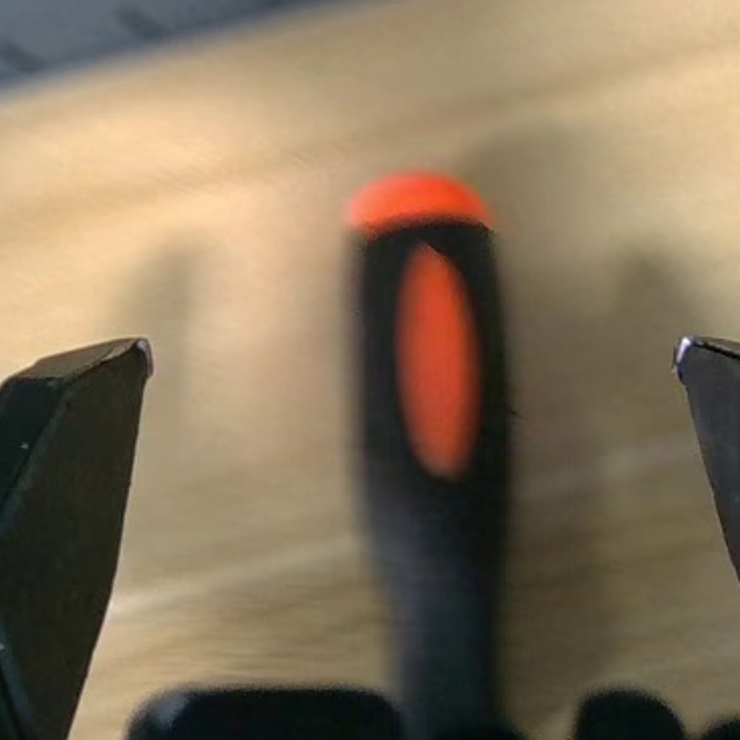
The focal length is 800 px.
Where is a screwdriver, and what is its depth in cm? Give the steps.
Location: (436, 416)
Edges: (357, 465), (508, 459)
Size in pixels = sqrt((508 - 357)^2 + (465 - 459)^2) = 151 px
Actual size: about 2.3 cm
Depth = focal length * actual size / size in pixels = 800 * 2.3 / 151 = 12.2 cm
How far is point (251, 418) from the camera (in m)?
0.137
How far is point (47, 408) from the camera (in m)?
0.075
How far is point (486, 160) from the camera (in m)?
0.151
